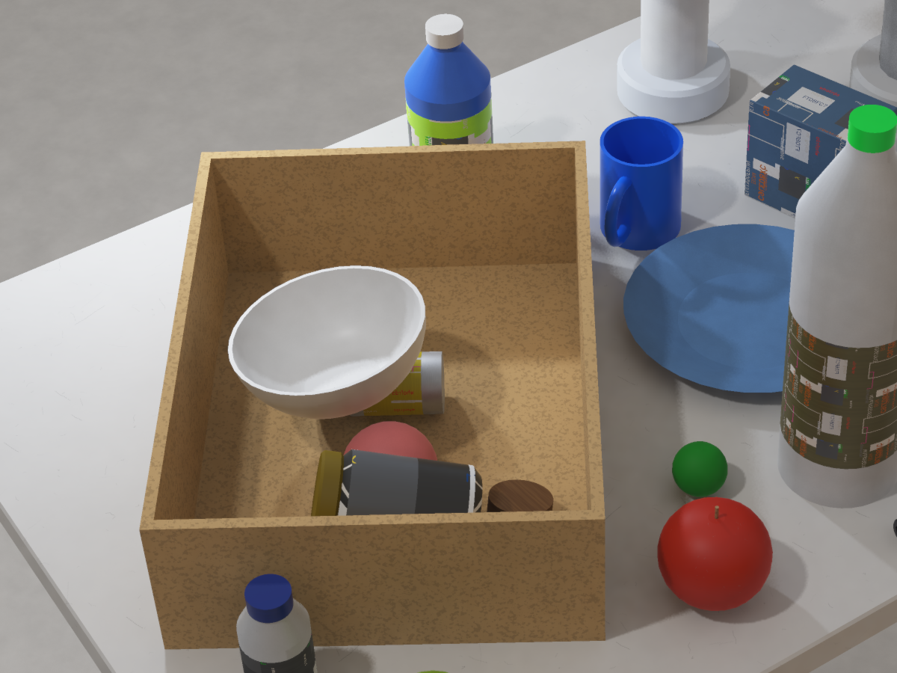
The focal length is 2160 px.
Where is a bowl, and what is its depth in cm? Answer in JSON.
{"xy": [330, 341], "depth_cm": 161.8}
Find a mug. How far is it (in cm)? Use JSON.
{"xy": [640, 182], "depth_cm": 171.7}
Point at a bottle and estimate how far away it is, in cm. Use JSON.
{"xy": [845, 325], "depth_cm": 142.7}
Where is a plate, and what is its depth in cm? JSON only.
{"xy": [716, 306], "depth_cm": 170.3}
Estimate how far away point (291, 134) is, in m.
3.13
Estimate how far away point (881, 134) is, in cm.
135.6
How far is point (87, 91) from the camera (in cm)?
323.3
